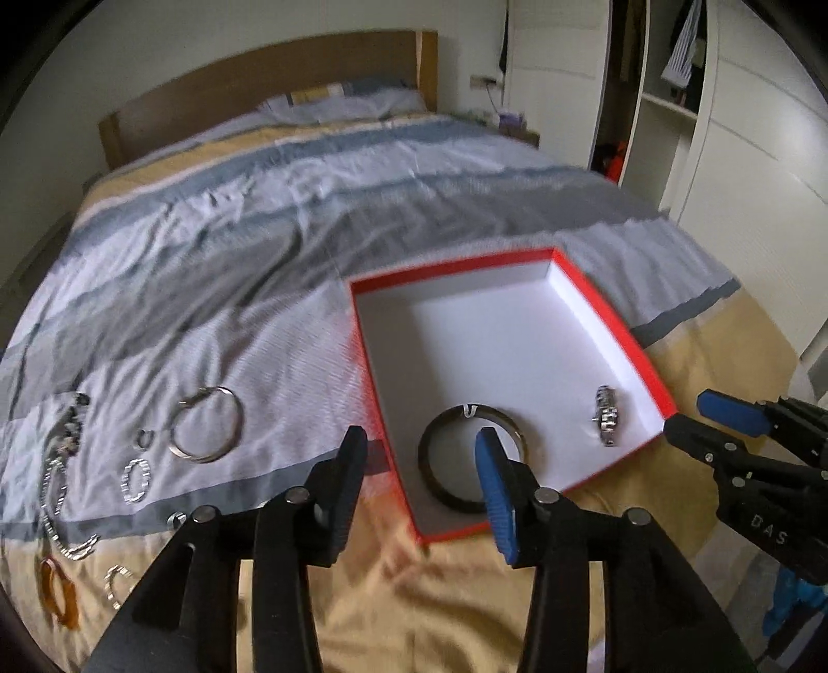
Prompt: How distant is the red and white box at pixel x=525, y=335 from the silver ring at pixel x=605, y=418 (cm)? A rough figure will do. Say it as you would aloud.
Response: Ten centimetres

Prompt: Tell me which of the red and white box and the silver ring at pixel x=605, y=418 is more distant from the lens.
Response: The red and white box

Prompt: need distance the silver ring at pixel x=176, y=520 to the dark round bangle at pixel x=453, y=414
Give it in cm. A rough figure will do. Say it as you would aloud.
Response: Twenty-two centimetres

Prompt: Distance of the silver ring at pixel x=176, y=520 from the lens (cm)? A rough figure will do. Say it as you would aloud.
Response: Sixteen centimetres

